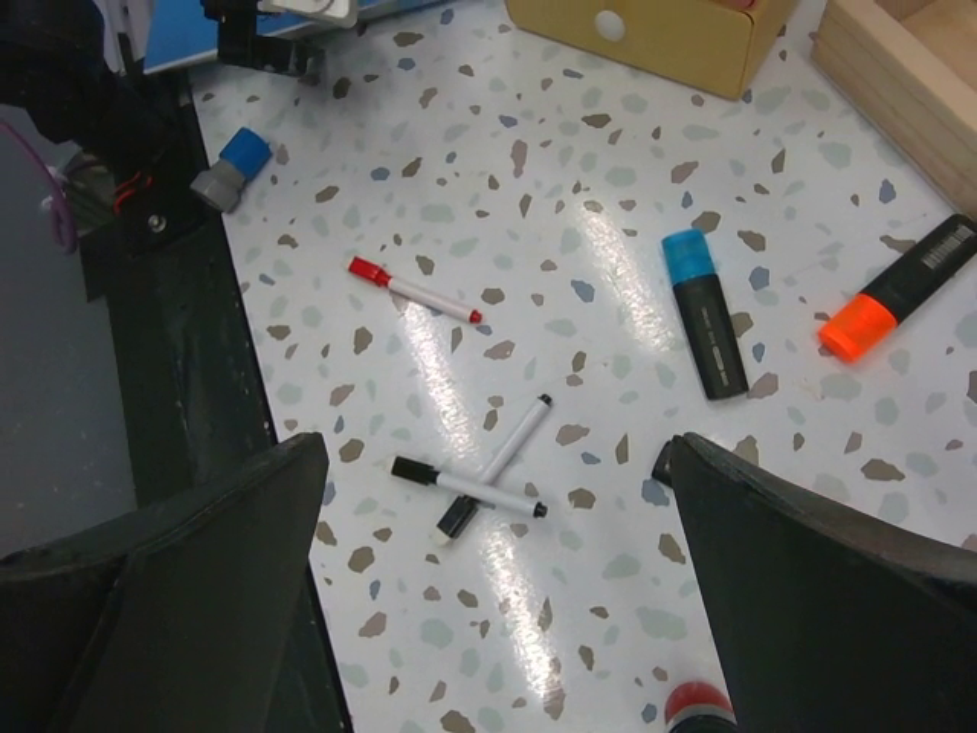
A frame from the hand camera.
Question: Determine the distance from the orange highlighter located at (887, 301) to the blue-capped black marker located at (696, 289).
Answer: approximately 0.102 meters

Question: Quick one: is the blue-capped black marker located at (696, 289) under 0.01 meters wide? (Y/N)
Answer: N

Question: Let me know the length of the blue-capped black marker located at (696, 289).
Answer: approximately 0.105 meters

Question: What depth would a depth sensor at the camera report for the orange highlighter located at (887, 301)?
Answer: approximately 0.330 meters

